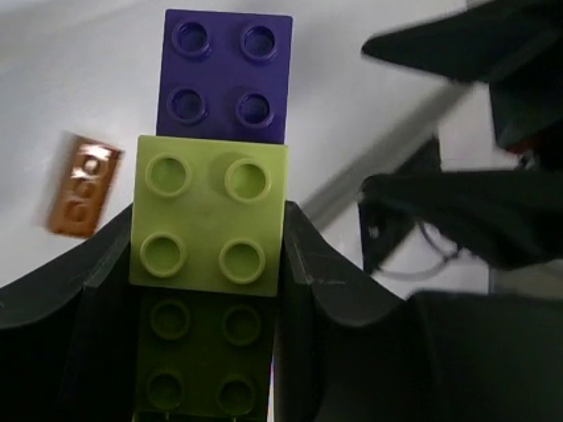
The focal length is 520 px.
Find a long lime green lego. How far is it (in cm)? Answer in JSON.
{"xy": [208, 196], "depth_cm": 10.8}
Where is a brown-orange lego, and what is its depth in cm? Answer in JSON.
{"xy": [94, 162], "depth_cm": 34.2}
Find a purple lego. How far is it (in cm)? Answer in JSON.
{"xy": [226, 60], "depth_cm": 12.3}
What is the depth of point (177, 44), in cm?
12.1
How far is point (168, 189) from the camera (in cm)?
10.9
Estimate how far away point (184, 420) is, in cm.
11.7
